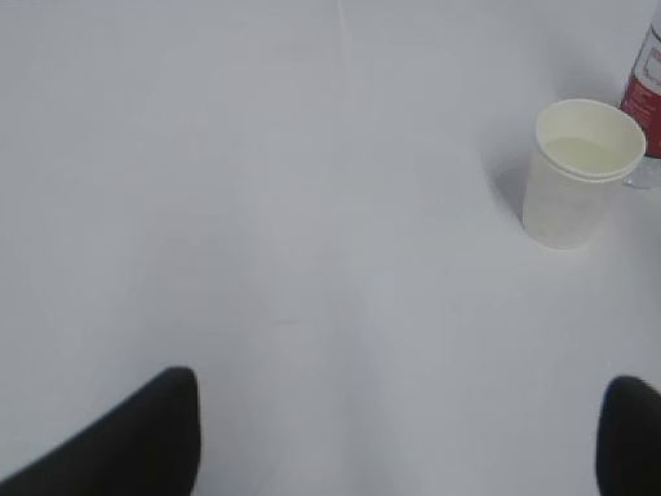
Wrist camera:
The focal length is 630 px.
the cup aperture needed ... 5.9 centimetres
the cup length estimate ... 10.5 centimetres
lens-to-cup distance ... 40.5 centimetres
